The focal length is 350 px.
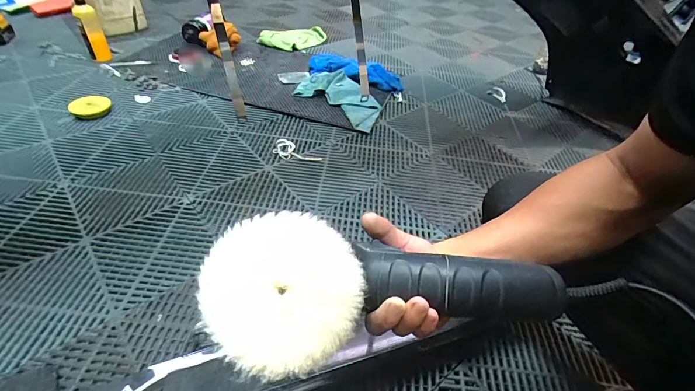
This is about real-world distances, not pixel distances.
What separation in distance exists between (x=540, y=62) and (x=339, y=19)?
90.2 cm

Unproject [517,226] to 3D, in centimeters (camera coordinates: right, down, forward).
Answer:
(18.4, 3.4, 38.3)

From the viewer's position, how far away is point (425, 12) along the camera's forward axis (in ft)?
6.004

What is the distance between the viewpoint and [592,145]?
107.0 cm

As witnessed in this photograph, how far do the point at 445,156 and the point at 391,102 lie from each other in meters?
0.295

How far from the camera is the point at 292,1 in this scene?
1663 millimetres

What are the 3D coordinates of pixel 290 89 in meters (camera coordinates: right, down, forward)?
(-0.188, -0.349, 1.168)

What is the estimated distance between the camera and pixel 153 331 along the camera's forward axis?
1.880ft

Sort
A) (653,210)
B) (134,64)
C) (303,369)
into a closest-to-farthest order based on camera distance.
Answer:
(303,369)
(653,210)
(134,64)

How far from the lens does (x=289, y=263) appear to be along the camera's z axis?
24.3 cm

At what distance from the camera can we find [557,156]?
3.350ft

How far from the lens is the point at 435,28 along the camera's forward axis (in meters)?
1.704

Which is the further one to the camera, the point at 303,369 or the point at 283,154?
the point at 283,154

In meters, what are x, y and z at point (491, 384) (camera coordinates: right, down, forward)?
(0.225, 0.297, 0.554)

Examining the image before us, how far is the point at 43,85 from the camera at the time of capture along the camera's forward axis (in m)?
1.086

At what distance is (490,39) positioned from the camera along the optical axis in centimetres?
165.9

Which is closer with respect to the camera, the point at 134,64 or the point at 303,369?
the point at 303,369

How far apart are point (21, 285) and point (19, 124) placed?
0.573 metres

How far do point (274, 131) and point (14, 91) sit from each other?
0.766 meters

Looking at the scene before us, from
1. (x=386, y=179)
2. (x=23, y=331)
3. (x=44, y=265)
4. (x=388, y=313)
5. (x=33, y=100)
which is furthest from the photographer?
(x=33, y=100)

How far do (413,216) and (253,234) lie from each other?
60.4 centimetres

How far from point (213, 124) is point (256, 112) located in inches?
5.05

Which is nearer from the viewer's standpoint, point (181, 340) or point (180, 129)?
point (181, 340)
